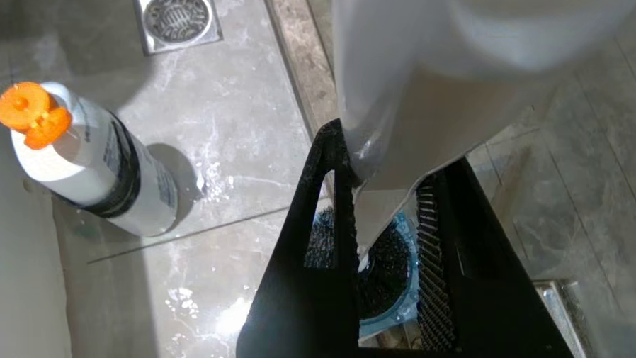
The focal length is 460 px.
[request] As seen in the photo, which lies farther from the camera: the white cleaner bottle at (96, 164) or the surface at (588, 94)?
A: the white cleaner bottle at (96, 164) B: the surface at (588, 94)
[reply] B
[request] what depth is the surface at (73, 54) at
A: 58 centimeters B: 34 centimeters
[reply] A
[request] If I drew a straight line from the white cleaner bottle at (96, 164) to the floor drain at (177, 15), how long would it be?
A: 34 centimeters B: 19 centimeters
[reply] A
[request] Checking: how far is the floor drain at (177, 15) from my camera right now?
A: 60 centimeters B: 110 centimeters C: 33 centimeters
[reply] A
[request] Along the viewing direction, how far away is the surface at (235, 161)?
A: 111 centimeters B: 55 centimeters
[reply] B
